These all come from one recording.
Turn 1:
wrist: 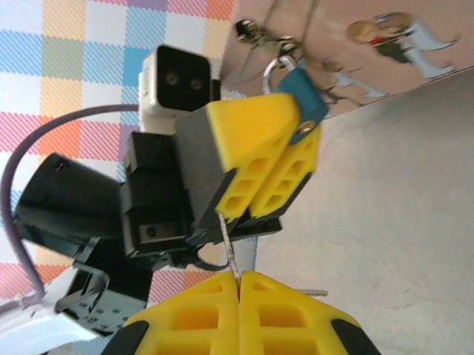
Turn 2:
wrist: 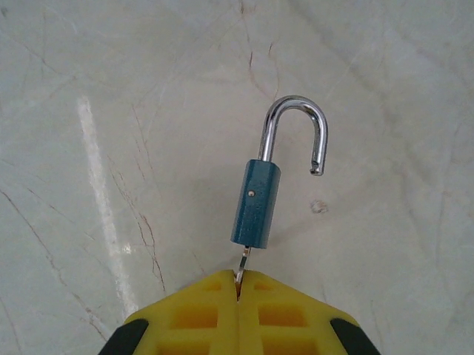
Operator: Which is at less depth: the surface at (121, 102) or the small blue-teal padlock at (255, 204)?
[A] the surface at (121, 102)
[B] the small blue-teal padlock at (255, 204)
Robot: [B] the small blue-teal padlock at (255, 204)
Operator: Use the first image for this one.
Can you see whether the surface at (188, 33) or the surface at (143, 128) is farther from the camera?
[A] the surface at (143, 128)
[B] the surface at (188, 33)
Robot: [B] the surface at (188, 33)
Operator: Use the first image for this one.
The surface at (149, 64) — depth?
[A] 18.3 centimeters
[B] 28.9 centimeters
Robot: [A] 18.3 centimeters
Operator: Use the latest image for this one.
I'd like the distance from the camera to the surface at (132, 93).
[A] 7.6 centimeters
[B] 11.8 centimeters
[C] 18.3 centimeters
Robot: [B] 11.8 centimeters
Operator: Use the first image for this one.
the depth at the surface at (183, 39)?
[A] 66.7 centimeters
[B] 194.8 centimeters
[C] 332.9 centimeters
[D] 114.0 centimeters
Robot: [A] 66.7 centimeters
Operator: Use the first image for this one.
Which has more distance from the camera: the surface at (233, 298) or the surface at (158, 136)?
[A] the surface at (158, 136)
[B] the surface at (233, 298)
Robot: [A] the surface at (158, 136)
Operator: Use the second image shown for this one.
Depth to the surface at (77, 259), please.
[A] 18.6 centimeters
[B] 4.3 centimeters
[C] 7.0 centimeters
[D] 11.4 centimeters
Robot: [D] 11.4 centimeters
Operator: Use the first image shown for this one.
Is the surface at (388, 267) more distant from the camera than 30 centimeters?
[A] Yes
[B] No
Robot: [B] No
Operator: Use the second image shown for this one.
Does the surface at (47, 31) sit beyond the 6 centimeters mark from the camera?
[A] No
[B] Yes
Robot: [B] Yes
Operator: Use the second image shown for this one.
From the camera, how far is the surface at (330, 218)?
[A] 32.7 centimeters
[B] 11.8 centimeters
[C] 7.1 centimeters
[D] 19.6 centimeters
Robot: [B] 11.8 centimeters
